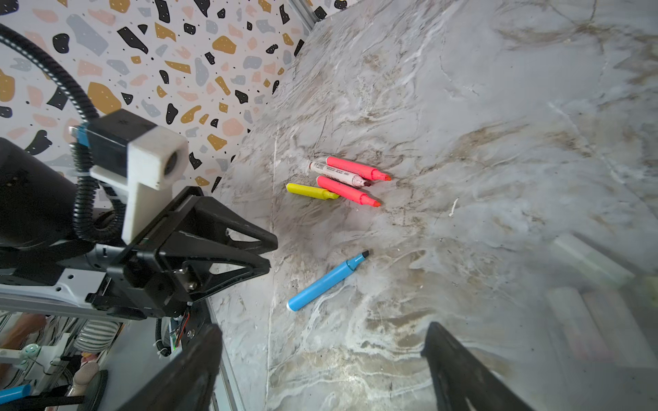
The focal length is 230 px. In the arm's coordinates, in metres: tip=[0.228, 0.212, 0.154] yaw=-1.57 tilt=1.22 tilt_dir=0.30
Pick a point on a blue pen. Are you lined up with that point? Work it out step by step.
Blue pen: at (326, 281)
Where the gripper would land if it went straight down: (433, 359)
Offset right in the image ≈ -0.096 m
Offset up in the image ≈ 0.077 m
Image right, in the arm's axes = (cos(yaw), sin(yaw)) = (cos(-1.57), sin(-1.57)) = (0.001, -1.000)
Image up, in the arm's axes = (-sin(yaw), cos(yaw)) = (1.000, 0.001)
Move = offset right · image right + offset up · image up = -0.096 · (0.001, -1.000) + 0.077 · (1.000, 0.001) = (0.077, 0.096) m
Target = tip + move = (0.228, 0.212) + (0.077, 0.096) = (0.305, 0.308) m
Length of the move = √(0.077² + 0.096²) = 0.123 m
Lined up (within 0.02 m)? 0.123 ≥ 0.02, so no
